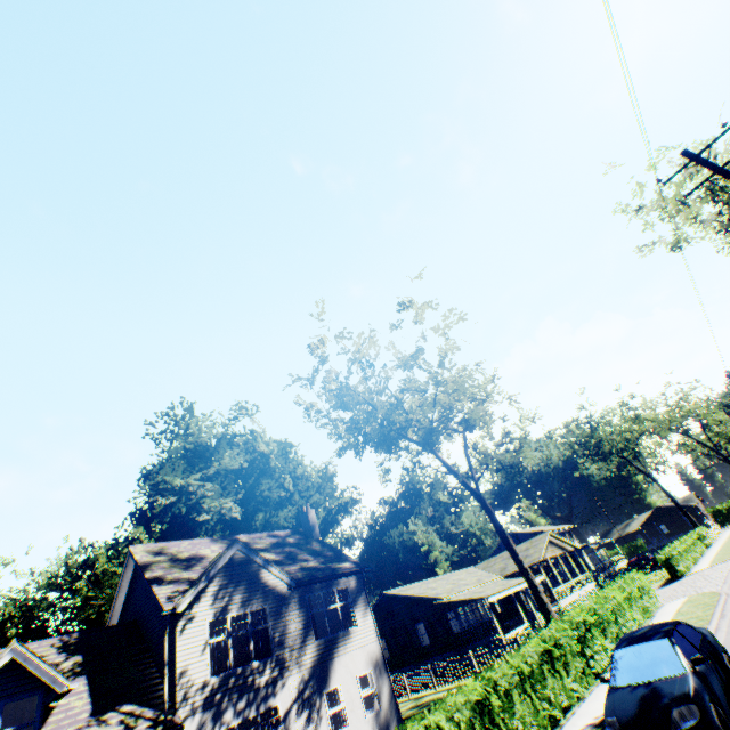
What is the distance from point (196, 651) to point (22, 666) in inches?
211

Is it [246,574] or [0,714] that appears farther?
[246,574]

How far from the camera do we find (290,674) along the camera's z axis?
15.8 m

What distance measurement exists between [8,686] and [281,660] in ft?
30.2

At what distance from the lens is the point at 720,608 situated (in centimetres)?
1525

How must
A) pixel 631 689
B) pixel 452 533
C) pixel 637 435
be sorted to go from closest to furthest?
pixel 631 689 < pixel 637 435 < pixel 452 533

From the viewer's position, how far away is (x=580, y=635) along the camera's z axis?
13820 mm

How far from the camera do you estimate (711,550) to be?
35.4m

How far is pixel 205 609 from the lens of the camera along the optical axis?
1539 cm

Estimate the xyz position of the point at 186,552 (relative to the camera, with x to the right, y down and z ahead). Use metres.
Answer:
(-9.64, 10.14, 19.72)

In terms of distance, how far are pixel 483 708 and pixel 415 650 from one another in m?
26.5

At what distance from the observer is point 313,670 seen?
16.5 metres

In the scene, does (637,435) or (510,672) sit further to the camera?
(637,435)

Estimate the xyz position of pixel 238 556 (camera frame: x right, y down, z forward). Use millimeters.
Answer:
(-6086, 9226, 17625)

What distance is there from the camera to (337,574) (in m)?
20.1

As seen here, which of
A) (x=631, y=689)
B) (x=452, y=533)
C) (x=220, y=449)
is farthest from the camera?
(x=452, y=533)

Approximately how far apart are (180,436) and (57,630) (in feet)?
66.2

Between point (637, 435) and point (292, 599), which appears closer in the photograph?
point (292, 599)

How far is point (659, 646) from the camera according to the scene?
800 cm

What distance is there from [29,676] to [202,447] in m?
39.9

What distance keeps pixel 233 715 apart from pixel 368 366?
17963 mm

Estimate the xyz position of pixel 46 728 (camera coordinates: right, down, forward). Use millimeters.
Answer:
(-10174, 11594, 11648)

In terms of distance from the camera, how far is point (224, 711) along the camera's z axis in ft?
45.0
